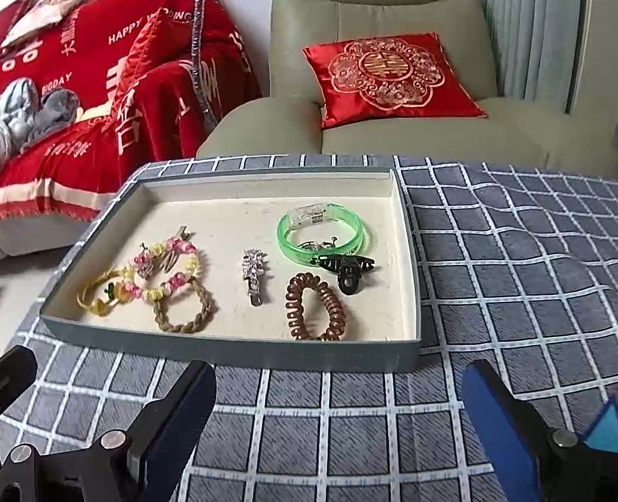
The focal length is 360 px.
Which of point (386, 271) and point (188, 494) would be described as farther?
point (386, 271)

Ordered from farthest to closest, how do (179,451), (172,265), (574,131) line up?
1. (574,131)
2. (172,265)
3. (179,451)

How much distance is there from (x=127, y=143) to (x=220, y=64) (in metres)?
0.548

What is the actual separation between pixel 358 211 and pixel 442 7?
43.68 inches

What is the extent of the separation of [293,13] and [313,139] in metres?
0.636

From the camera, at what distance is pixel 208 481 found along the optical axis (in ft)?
0.552

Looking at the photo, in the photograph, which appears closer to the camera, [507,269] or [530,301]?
[530,301]

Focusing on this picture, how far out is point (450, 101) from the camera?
31.79 inches

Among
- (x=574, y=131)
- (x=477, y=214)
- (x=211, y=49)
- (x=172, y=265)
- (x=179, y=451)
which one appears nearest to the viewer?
(x=179, y=451)

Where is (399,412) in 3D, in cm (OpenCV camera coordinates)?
(5.3, 9.5, 19.3)

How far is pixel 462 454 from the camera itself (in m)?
0.166

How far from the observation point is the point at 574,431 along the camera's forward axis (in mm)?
159

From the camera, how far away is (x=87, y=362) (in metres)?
0.237

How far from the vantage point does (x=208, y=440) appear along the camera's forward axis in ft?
0.619

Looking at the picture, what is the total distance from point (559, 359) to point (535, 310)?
1.86 inches

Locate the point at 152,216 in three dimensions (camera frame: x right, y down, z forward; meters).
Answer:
(-0.177, -0.040, 0.380)

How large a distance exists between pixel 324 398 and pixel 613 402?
0.672ft

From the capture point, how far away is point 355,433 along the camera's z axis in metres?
0.186

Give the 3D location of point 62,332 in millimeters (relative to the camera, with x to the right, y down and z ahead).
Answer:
(-204, 63, 240)

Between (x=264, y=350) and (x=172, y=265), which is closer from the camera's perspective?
(x=264, y=350)

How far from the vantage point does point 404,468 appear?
166mm

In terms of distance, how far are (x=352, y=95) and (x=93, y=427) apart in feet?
2.778

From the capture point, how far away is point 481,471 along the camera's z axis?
0.156 metres
